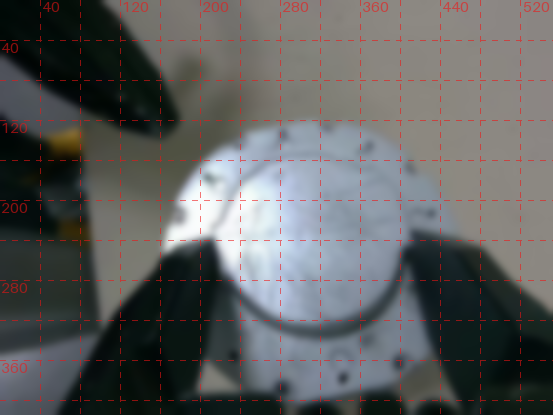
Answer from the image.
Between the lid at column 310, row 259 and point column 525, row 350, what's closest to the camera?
Point column 525, row 350.

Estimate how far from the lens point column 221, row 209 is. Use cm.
About 10.6 cm.

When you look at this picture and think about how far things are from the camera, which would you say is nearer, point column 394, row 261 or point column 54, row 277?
Point column 394, row 261.

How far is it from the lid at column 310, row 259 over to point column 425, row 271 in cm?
About 3.1 cm.

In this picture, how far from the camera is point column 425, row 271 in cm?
About 9.0 cm.

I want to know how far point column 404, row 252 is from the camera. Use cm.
About 9.8 cm.

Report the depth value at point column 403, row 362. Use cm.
About 8.8 cm.

